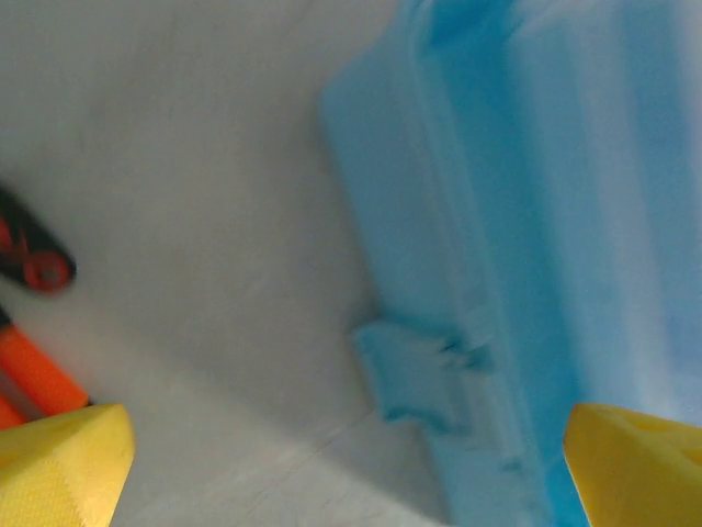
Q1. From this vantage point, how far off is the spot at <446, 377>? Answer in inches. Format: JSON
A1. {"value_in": 5.9}

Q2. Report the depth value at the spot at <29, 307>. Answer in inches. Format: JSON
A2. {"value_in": 5.3}

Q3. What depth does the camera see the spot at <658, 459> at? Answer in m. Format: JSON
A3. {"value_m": 0.067}

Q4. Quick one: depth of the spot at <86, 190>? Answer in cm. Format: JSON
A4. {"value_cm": 14.1}

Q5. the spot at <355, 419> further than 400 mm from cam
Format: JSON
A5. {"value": false}

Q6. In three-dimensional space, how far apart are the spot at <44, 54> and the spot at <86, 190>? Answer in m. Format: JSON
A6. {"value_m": 0.043}

